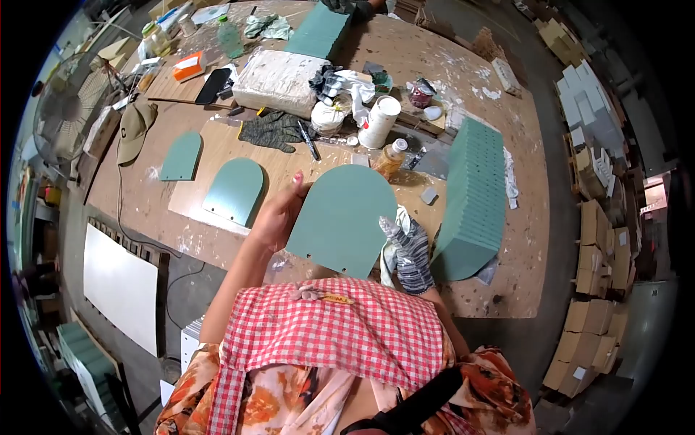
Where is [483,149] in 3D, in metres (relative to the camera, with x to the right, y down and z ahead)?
(0.389, -0.203, 0.528)

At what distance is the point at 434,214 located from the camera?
0.627 m

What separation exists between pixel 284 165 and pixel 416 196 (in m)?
0.385

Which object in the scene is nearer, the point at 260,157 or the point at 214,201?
the point at 214,201

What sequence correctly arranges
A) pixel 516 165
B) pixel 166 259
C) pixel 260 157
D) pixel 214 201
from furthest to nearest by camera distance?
pixel 166 259 > pixel 516 165 > pixel 260 157 > pixel 214 201

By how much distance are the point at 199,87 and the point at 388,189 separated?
756mm

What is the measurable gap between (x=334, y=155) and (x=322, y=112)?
0.129 m

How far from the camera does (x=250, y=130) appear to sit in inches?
22.88

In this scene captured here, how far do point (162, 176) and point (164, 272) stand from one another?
1165 millimetres

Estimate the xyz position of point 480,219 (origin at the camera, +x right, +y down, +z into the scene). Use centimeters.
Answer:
(32.8, -0.2, 47.9)

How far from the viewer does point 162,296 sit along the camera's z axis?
46.44 inches

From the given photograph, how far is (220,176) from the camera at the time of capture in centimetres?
53.5

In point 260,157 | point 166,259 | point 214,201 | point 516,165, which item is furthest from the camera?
point 166,259

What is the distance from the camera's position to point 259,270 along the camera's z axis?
0.333 meters

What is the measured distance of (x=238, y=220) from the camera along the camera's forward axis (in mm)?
514

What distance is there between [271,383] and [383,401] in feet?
0.330

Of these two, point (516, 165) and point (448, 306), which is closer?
point (448, 306)

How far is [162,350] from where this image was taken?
43.55 inches

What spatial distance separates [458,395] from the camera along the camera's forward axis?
0.145m

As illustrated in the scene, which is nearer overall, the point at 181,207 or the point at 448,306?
the point at 181,207

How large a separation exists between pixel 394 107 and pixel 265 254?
17.07 inches

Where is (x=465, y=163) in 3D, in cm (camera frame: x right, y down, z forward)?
(31.0, -14.9, 51.5)

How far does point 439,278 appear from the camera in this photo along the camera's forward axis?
58.5 cm
